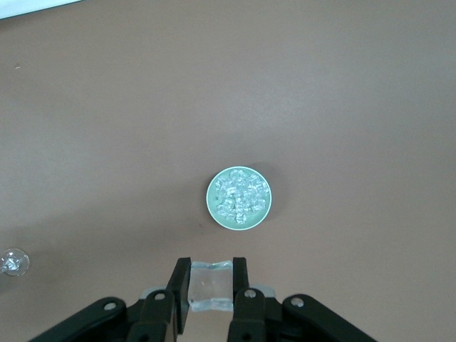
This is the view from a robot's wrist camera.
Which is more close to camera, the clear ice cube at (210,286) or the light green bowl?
clear ice cube
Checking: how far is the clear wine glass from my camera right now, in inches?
25.4
